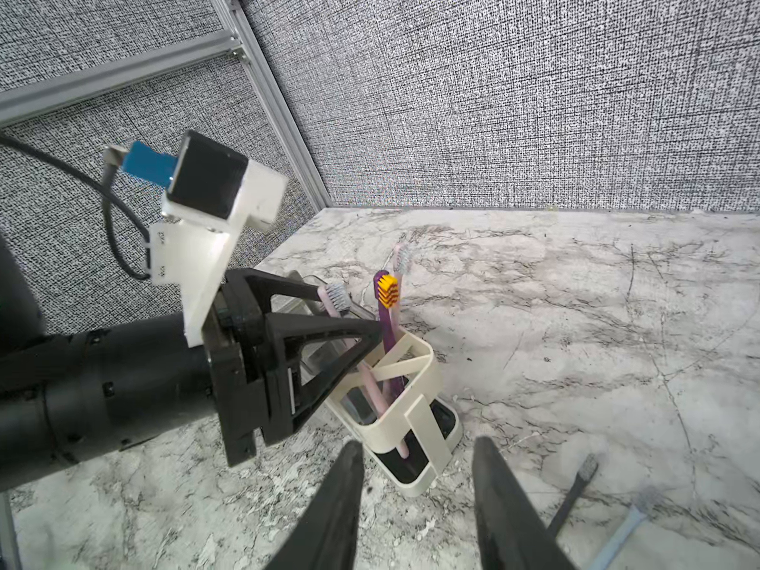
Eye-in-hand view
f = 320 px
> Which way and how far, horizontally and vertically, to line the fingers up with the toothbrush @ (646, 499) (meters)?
0.174 to the right and 0.163 down
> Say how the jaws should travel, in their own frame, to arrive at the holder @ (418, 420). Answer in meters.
0.001 to the left, 0.119 down and 0.115 forward
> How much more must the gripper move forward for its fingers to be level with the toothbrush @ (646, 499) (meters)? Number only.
0.086
